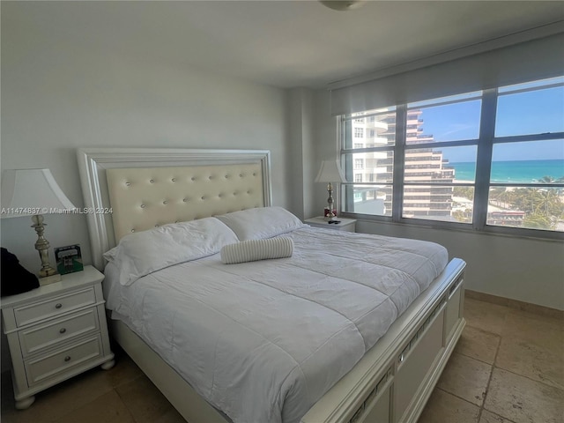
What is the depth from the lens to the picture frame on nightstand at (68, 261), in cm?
187.9
